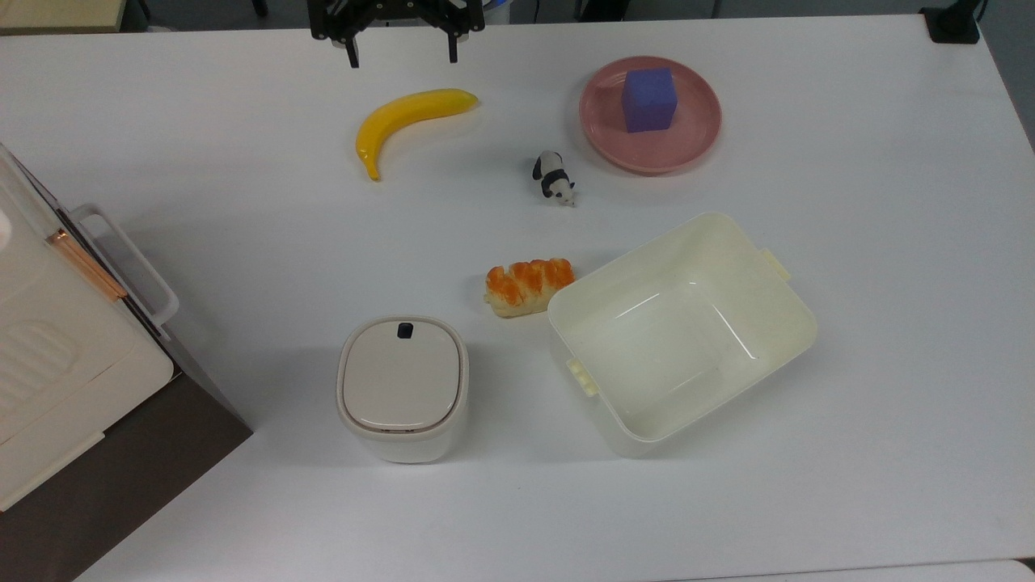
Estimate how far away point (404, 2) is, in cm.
59.0
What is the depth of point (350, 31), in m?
0.627
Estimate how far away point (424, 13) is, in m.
0.608
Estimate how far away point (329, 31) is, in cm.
63.0
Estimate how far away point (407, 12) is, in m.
0.613
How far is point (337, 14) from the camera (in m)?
0.634
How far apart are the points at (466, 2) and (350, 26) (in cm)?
10.1
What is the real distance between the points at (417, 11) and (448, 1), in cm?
4.6
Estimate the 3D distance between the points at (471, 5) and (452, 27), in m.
0.032
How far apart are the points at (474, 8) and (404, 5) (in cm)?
6.1
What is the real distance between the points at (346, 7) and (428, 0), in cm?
7.6
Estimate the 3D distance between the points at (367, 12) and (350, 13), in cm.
2.4
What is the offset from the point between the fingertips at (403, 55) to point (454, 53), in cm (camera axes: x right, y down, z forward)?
4.9, 0.2, -1.2
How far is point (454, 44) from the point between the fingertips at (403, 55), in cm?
5.7
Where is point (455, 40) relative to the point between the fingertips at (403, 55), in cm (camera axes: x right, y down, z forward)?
5.2, -0.7, -2.3
